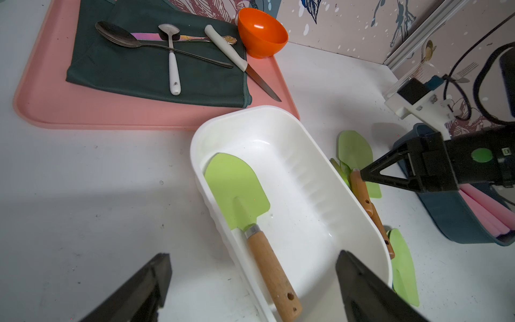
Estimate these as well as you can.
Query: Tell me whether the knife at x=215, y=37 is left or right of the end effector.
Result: left
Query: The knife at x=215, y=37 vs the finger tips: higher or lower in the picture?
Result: Higher
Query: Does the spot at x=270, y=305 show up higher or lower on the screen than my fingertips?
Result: Lower
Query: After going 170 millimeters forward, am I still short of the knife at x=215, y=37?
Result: Yep
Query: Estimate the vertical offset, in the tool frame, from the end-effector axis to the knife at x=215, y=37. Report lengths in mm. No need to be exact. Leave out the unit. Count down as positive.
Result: -125
